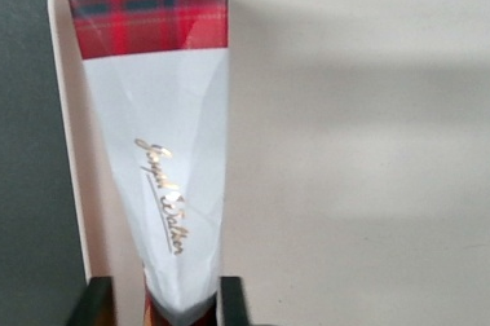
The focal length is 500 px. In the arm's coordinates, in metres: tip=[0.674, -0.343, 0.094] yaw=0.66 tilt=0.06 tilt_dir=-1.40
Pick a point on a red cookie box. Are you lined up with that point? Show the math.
Red cookie box: pixel (155, 132)
Spot straight below the gripper: (160, 299)
Gap right in the picture ≈ 0.003 m
Gap up in the picture ≈ 0.061 m
Picture right, in the arm's axes = (cos(yaw), sin(yaw)) = (cos(0.66), sin(0.66)) = (0.790, 0.613)
Picture up, in the arm's axes = (-sin(yaw), cos(yaw)) = (-0.613, 0.790)
Move = gap right × picture right + gap up × picture up = 0.003 × (0.790, 0.613) + 0.061 × (-0.613, 0.790) = (-0.035, 0.050) m
Target = tip + move = (0.674, -0.343) + (-0.035, 0.050) = (0.639, -0.293) m
Length of the move = √((-0.035)² + 0.050²) = 0.061 m
Lined up (within 0.02 m)? 0.061 ≥ 0.02, so no
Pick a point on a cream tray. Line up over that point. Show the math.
Cream tray: pixel (401, 80)
Spot straight below the gripper: (160, 299)
Gap right in the picture ≈ 0.103 m
Gap up in the picture ≈ 0.063 m
Picture right, in the arm's axes = (cos(yaw), sin(yaw)) = (cos(0.66), sin(0.66)) = (0.790, 0.613)
Picture up, in the arm's axes = (-sin(yaw), cos(yaw)) = (-0.613, 0.790)
Move = gap right × picture right + gap up × picture up = 0.103 × (0.790, 0.613) + 0.063 × (-0.613, 0.790) = (0.043, 0.113) m
Target = tip + move = (0.674, -0.343) + (0.043, 0.113) = (0.717, -0.230) m
Length of the move = √(0.043² + 0.113²) = 0.121 m
Already lined up (within 0.02 m)? 0.121 ≥ 0.02, so no
